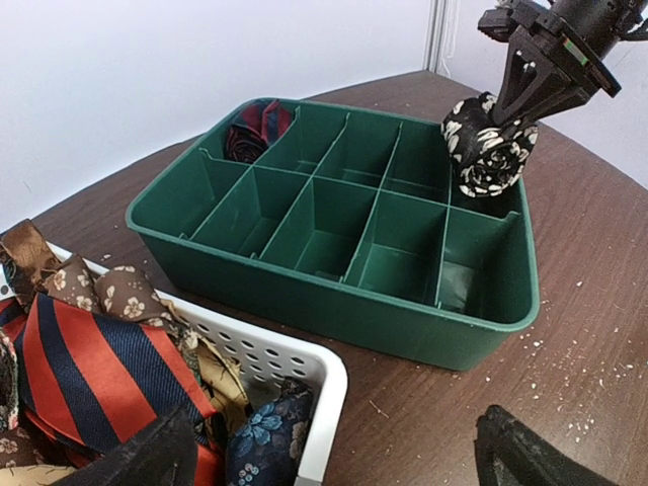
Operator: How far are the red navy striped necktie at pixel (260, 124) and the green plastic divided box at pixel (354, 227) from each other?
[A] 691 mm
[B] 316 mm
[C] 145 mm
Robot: C
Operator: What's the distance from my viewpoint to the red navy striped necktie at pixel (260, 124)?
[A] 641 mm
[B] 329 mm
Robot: B
